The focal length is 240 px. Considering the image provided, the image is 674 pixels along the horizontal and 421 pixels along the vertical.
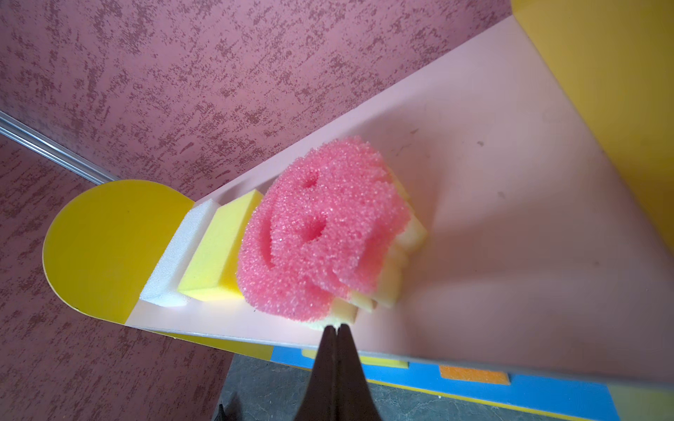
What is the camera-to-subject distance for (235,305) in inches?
7.41

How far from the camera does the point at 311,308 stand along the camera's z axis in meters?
0.099

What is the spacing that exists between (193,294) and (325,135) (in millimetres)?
184

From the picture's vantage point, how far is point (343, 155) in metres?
0.125

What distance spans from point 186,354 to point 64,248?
0.590 m

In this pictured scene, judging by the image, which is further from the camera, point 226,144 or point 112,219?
point 226,144

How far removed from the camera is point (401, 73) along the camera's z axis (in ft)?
1.007

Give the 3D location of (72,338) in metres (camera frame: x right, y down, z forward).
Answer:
(-0.625, 0.302, 0.566)

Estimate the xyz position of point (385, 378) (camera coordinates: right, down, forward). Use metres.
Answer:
(0.076, 0.233, 0.339)

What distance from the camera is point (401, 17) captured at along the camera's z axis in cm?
26.2

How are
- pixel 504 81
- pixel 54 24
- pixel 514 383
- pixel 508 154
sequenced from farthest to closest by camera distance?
pixel 54 24
pixel 514 383
pixel 504 81
pixel 508 154

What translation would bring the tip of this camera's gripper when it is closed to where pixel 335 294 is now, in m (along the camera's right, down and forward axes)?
(0.002, -0.016, 0.003)

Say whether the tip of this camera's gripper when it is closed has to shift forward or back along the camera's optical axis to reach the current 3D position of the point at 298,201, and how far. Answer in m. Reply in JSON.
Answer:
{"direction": "forward", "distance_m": 0.037}

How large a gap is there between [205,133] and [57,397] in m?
0.656

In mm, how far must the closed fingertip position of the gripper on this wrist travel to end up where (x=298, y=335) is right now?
47

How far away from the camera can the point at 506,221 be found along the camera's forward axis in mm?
98

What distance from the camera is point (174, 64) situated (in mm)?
353

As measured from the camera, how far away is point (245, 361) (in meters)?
0.734

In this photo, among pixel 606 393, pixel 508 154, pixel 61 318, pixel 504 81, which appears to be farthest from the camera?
pixel 61 318

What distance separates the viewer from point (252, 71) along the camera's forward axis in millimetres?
339

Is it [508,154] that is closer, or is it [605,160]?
[605,160]

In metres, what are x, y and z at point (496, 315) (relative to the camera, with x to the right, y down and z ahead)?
(0.058, 0.037, 0.084)

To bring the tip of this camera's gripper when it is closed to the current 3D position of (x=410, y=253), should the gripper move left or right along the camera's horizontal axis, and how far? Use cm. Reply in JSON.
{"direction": "right", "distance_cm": 3.9}

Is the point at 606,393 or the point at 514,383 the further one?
the point at 514,383

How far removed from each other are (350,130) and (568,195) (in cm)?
16.3

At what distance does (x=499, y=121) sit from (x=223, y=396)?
0.927 meters

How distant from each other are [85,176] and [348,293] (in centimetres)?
87.1
